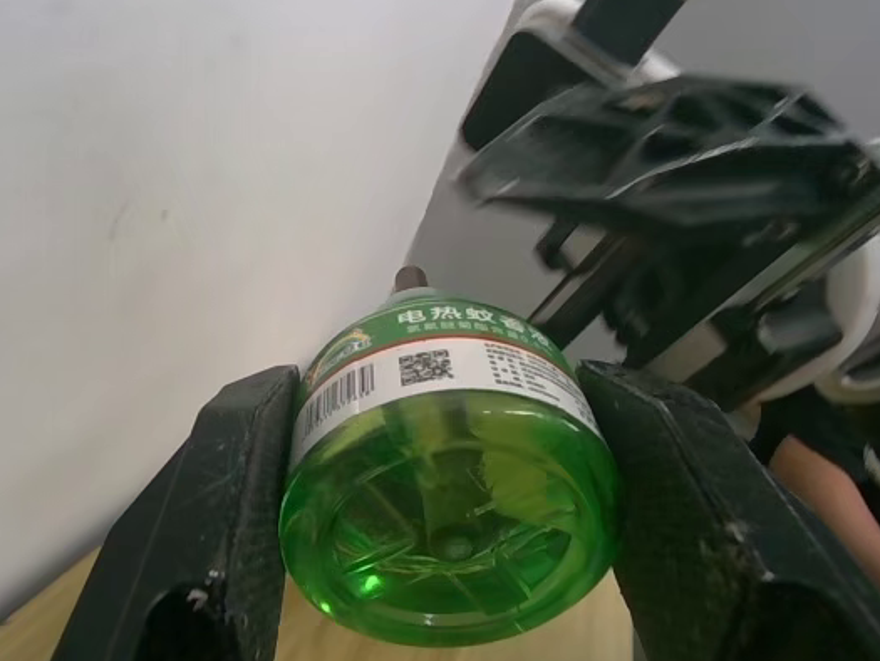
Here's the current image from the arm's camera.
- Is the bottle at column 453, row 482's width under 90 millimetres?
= Yes
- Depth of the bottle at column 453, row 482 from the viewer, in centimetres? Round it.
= 8
